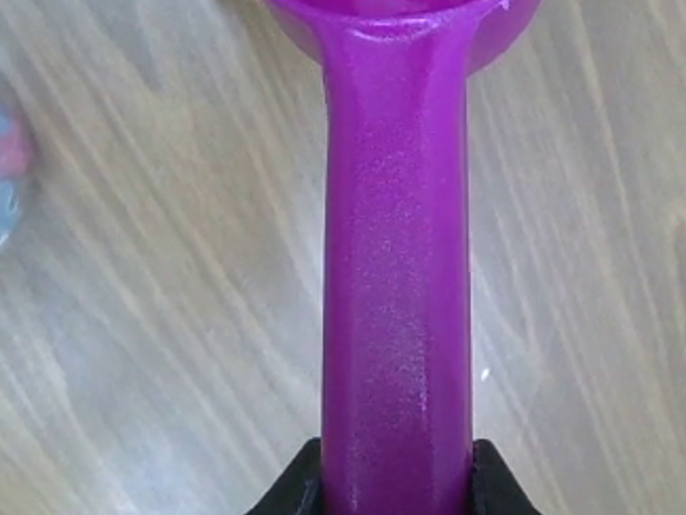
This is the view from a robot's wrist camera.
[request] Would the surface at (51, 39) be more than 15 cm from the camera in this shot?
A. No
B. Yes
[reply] B
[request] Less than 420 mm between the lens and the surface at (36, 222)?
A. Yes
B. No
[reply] A
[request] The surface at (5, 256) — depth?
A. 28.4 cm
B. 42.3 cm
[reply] A
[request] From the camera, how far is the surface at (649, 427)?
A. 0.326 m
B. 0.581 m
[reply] A
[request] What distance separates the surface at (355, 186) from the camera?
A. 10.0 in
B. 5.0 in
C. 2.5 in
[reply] B
